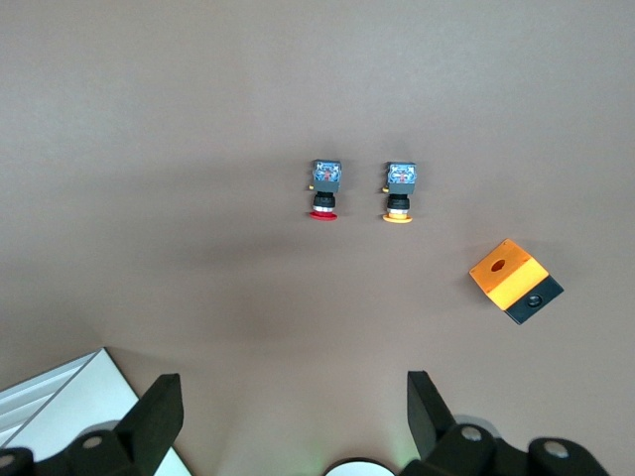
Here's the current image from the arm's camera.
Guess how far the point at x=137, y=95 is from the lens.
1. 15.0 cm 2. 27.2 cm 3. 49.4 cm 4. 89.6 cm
3
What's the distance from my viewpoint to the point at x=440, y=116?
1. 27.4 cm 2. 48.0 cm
2
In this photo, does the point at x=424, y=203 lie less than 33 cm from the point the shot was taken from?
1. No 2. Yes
1
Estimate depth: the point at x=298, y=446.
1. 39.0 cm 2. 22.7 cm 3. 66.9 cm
3
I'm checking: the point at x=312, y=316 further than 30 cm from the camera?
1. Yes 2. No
1
